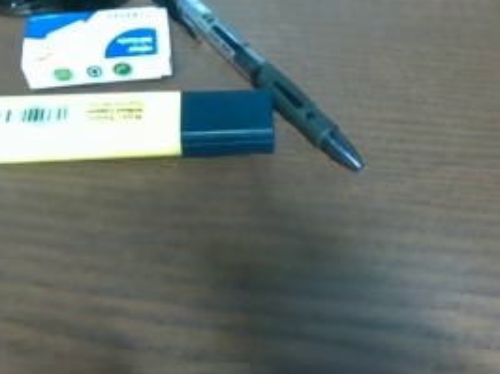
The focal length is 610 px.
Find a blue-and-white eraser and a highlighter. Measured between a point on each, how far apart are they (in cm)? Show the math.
Blue-and-white eraser: at (89, 47), depth ~ 23.3 cm
Highlighter: at (55, 128), depth ~ 21.5 cm
Difference in the image plane ~ 3.4 cm
Depth difference = 23.3 - 21.5 = 1.8 cm
Total distance = sqrt(difference in the image plane**2 + depth difference**2) = sqrt(3.4**2 + 1.8**2) = 3.8 cm
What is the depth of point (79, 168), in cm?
22.4
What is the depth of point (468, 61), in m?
0.257
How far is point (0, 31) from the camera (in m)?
0.258
